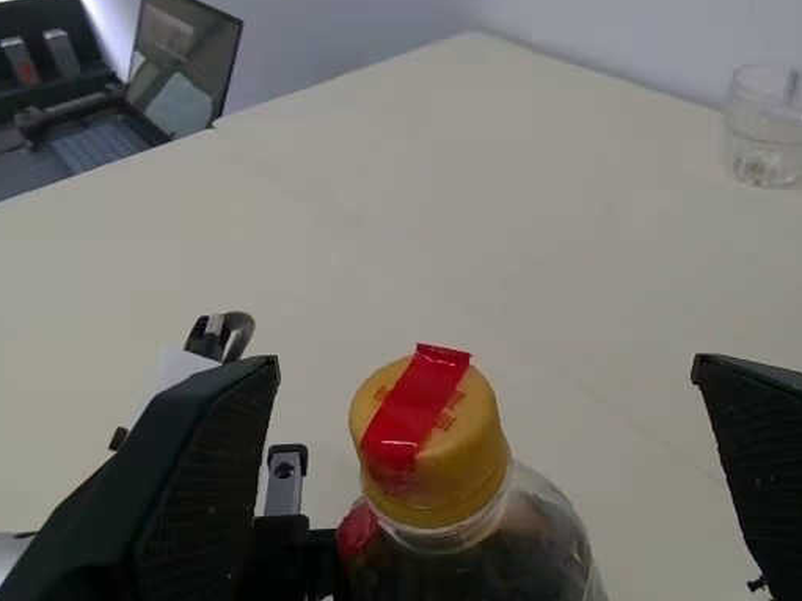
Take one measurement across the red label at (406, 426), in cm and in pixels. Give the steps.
Real size ≈ 2.7 cm
Edge pixels: (373, 477), (457, 352)
Size in pixels = √((457 − 373)² + (477 − 352)²) = 151 px
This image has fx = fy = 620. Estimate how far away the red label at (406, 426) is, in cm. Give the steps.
Depth = focal length × real size ÷ size in pixels = 620 × 2.7 ÷ 151 = 11.1 cm
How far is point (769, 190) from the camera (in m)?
0.52
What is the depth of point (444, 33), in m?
0.88
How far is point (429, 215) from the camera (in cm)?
51.3
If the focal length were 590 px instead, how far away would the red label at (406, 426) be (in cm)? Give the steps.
Depth = focal length × real size ÷ size in pixels = 590 × 2.7 ÷ 151 = 10.5 cm
